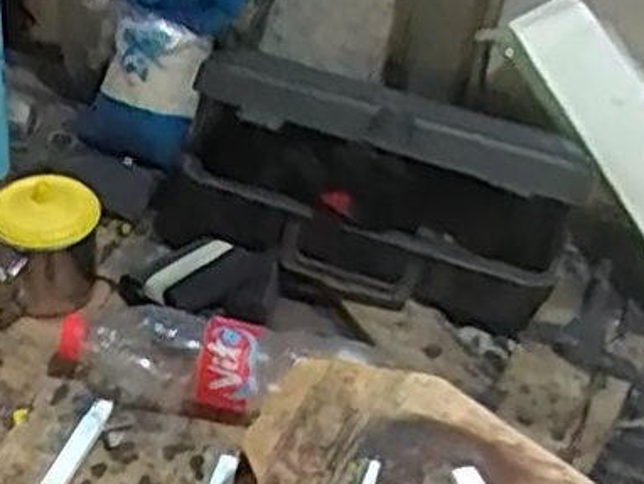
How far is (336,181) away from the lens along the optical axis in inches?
31.62

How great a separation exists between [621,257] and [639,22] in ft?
0.656

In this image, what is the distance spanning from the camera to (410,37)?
1028mm

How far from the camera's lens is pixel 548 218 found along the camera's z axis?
0.787 meters

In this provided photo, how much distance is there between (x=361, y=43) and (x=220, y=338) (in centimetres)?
39.4

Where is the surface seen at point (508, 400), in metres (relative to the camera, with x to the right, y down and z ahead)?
(0.122, 0.106, 0.753)

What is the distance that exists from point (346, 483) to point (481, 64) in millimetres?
450

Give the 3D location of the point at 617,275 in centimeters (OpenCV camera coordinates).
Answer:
(22.4, 2.8, 88.9)

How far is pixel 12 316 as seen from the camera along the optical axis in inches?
31.38

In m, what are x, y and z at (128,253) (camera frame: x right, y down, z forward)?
(-0.151, 0.009, 0.865)

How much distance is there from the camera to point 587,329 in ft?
2.597

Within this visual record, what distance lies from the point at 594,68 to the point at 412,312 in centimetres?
23.8

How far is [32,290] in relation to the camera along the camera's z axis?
794 mm

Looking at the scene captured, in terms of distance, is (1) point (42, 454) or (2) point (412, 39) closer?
(1) point (42, 454)

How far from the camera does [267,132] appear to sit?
0.800 meters

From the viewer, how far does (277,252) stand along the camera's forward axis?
0.844 metres

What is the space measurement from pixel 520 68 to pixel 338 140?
22.7cm

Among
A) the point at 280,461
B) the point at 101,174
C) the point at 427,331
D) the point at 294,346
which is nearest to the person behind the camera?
the point at 280,461

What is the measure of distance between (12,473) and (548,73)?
0.518m

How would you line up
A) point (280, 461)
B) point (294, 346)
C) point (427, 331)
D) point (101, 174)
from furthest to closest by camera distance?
point (101, 174) > point (427, 331) > point (294, 346) > point (280, 461)

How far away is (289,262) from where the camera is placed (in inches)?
33.19

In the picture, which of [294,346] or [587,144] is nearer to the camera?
[294,346]

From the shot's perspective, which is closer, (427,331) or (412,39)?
(427,331)
